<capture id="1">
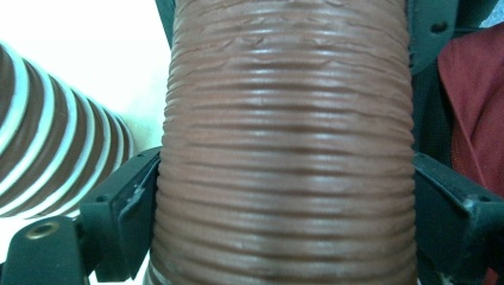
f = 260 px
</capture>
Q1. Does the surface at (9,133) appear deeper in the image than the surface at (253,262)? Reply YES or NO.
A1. YES

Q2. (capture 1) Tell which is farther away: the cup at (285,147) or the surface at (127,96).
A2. That would be the surface at (127,96).

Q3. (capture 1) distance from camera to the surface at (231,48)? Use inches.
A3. It's roughly 2.0 in from the lens.

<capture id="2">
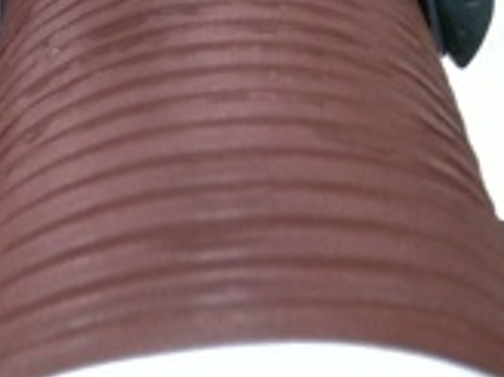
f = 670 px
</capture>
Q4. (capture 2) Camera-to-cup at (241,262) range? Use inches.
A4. That's 2.0 in.

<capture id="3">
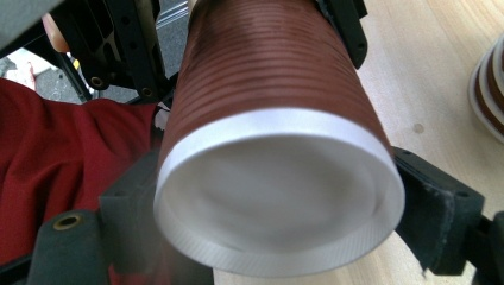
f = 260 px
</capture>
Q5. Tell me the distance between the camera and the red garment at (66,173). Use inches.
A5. Close to 9.5 in.

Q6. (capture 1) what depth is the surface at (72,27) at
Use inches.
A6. Approximately 9.4 in.

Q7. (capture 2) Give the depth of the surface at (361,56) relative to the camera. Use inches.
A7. The camera is 2.7 in from the surface at (361,56).

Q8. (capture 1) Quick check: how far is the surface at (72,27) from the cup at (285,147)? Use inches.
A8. roughly 11.1 in

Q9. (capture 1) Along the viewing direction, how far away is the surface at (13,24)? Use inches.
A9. It's roughly 9.9 in from the lens.

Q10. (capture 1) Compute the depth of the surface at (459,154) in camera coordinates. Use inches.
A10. About 8.4 in from the camera.

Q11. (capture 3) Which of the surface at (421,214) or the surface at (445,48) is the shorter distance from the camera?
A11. The surface at (421,214), by the look of it.

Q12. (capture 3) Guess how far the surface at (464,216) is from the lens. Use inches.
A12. Depth: 2.4 in.

